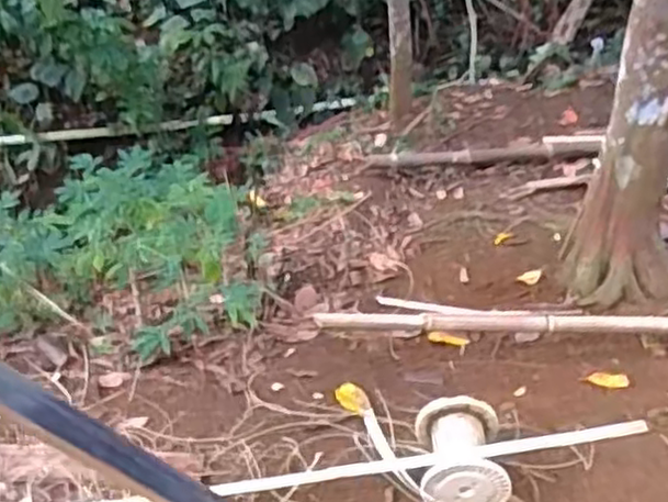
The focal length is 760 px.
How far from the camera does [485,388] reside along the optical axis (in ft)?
6.878

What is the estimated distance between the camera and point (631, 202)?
2.272 metres

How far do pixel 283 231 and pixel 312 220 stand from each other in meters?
0.114

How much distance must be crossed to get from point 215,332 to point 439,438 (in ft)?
2.692

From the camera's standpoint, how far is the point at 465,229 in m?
2.761

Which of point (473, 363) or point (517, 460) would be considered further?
point (473, 363)

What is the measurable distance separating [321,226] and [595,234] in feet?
3.113

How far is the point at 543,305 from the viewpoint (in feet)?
7.742

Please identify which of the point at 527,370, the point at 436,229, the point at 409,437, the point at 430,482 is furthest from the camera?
the point at 436,229

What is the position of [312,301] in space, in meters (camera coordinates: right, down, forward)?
(-0.075, 0.168, 2.455)

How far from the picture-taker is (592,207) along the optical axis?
232.3cm

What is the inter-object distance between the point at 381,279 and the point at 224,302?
1.770 ft

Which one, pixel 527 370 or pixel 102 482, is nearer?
pixel 102 482

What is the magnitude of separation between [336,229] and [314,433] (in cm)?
104.6

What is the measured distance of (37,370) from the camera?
211.0cm

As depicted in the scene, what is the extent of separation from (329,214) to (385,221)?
0.234 metres

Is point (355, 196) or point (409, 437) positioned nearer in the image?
point (409, 437)

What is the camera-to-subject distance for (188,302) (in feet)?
7.935

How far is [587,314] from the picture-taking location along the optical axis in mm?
2241

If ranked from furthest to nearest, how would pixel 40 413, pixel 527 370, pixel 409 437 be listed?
pixel 527 370 > pixel 409 437 > pixel 40 413

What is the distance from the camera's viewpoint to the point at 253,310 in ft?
7.557

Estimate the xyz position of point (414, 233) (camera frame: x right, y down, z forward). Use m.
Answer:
(0.285, -0.058, 2.773)

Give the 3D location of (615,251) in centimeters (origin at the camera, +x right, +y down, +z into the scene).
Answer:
(82.0, 0.5, 228.4)
